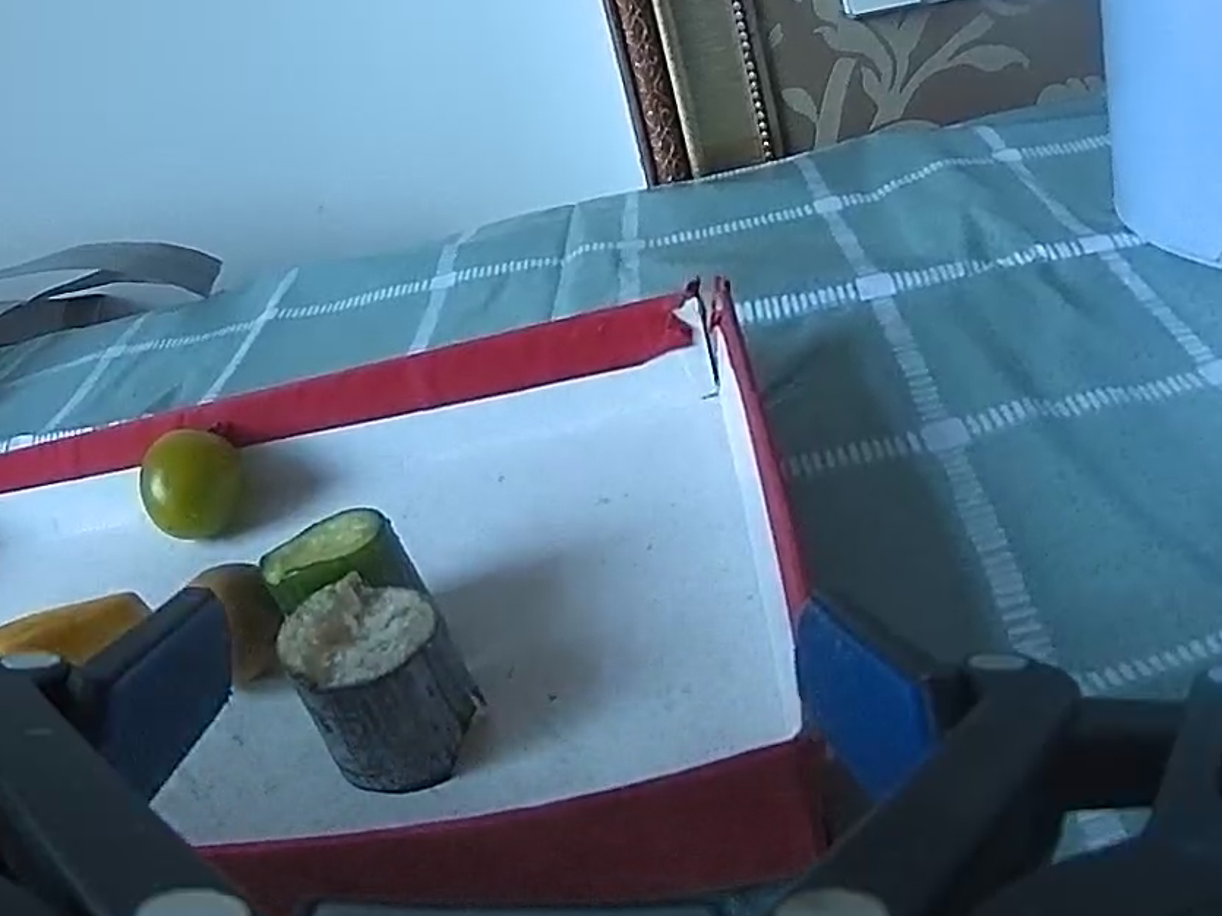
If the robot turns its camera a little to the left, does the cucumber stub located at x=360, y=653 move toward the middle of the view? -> Yes.
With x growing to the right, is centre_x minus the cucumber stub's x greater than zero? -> Yes.
